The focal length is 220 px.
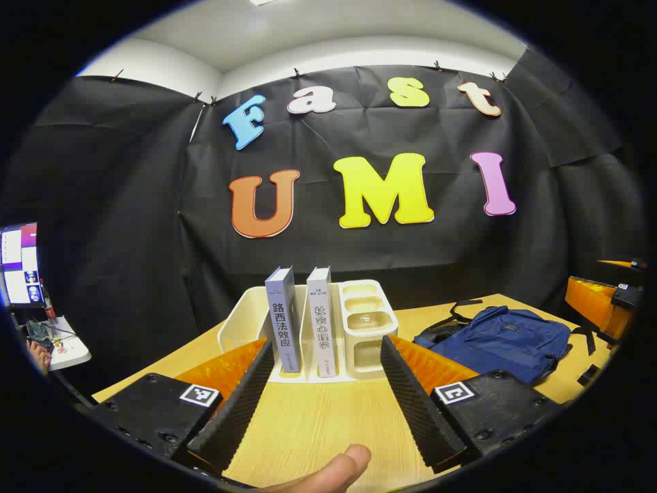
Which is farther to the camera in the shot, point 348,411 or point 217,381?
point 348,411

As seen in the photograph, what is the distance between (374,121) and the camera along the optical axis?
72.9 cm

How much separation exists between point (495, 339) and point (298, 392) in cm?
42.1

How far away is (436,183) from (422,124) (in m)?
0.302

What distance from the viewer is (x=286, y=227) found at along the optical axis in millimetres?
790

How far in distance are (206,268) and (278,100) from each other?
3.125 ft

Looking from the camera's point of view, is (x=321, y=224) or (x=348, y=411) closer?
(x=348, y=411)

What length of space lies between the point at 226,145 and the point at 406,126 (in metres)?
0.797

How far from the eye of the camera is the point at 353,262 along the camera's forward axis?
756 mm

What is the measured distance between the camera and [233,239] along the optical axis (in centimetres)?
80.4

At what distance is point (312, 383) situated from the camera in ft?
1.139

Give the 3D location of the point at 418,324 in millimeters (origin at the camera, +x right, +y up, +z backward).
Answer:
(279, -274, -590)

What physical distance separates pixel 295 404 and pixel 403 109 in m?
1.114

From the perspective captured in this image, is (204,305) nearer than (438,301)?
No

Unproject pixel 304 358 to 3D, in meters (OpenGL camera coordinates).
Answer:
(-0.057, -0.302, -0.450)

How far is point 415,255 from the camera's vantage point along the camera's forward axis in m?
0.721

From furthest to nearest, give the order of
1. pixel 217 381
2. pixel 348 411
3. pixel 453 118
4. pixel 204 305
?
1. pixel 204 305
2. pixel 453 118
3. pixel 348 411
4. pixel 217 381

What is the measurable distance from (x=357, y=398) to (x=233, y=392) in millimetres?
330

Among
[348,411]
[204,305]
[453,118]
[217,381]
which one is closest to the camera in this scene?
[217,381]

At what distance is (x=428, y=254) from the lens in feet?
2.336

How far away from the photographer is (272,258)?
0.791 m

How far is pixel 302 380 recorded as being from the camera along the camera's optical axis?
35.7cm

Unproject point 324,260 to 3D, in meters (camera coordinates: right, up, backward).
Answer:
(-0.013, -0.057, -0.771)
